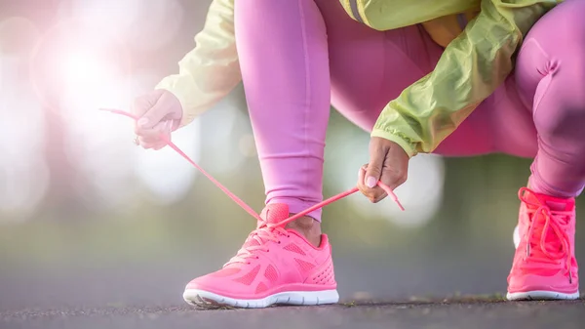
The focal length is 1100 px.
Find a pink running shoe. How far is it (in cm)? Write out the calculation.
Location: (269, 270)
Opposite edges: (185, 290), (330, 257)
Size in pixels = √((330 - 185)² + (290 - 257)²) = 149 px
Physical size ≈ 24.4 cm
Depth = focal length · physical size / size in pixels = 1100 · 24.4 / 149 = 180.1 cm
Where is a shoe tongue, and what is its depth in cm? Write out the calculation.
Location: (270, 218)
Opposite edges: (245, 246), (284, 204)
Size in pixels = √((284 - 245)² + (246 - 204)²) = 57 px
Physical size ≈ 9.7 cm
Depth = focal length · physical size / size in pixels = 1100 · 9.7 / 57 = 187.2 cm
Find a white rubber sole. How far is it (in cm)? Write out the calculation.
Location: (261, 303)
Opposite edges: (185, 299), (337, 299)
Size in pixels = 337 - 185 = 152 px
Physical size ≈ 25.1 cm
Depth = focal length · physical size / size in pixels = 1100 · 25.1 / 152 = 181.6 cm
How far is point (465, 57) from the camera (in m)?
1.83
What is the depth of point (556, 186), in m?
1.95
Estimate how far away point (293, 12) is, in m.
1.91
